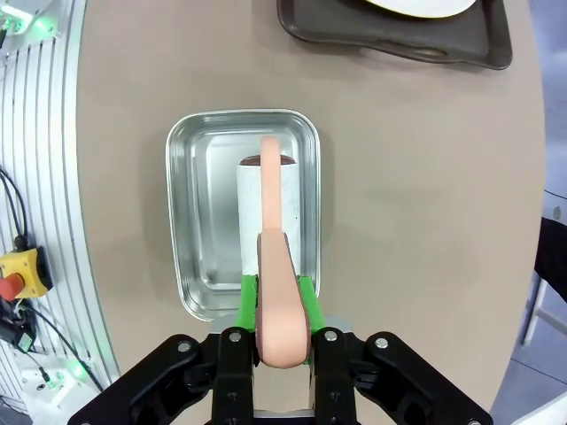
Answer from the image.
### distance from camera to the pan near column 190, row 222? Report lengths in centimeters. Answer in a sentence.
Relative to the camera, the pan near column 190, row 222 sits at a depth of 30.7 centimeters.

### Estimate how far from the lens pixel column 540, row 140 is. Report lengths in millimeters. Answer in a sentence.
The distance from the camera to pixel column 540, row 140 is 339 millimeters.

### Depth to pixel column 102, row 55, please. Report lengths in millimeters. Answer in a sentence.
Relative to the camera, pixel column 102, row 55 sits at a depth of 274 millimeters.

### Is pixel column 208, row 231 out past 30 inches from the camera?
no

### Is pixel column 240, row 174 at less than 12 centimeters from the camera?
no

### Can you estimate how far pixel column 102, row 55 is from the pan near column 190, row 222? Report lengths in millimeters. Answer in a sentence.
Measured point to point, the pan near column 190, row 222 and pixel column 102, row 55 are 210 millimeters apart.

